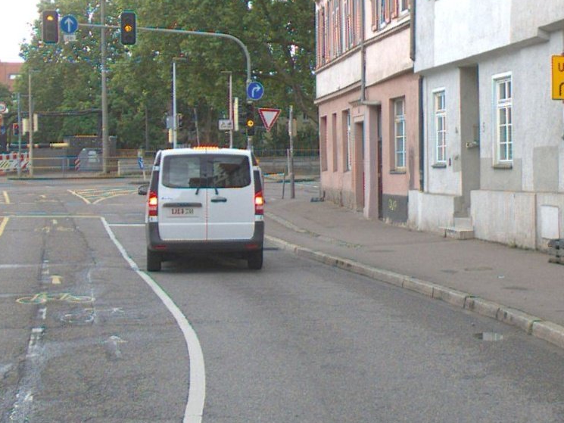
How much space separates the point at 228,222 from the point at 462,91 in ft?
28.2

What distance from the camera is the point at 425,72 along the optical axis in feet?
91.3

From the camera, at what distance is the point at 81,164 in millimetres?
71618

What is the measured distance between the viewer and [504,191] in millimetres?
22841

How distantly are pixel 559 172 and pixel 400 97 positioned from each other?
10979 mm

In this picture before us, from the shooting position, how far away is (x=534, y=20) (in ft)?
67.1

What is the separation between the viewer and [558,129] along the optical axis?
1994 cm

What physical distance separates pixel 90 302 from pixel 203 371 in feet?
19.1

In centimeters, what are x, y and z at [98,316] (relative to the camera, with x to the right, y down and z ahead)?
(-199, 108, 1353)

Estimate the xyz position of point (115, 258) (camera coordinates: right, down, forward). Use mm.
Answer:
(-3037, 812, 22739)

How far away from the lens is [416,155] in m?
29.3

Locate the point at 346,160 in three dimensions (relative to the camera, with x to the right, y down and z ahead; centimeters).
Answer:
(204, -155, 3867)

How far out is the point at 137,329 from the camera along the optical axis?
487 inches

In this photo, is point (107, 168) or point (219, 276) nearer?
point (219, 276)

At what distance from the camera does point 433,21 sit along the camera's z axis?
26.9 m

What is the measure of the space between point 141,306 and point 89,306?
66 cm

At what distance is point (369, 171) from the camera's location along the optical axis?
33.8 meters

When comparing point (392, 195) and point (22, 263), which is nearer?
point (22, 263)

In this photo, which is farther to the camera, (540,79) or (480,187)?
(480,187)

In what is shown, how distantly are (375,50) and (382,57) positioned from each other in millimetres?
954

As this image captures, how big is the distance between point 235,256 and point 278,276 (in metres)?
1.62

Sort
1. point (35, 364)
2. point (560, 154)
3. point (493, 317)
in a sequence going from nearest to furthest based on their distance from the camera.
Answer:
point (35, 364)
point (493, 317)
point (560, 154)

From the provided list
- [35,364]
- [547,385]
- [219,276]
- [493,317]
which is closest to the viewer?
[547,385]
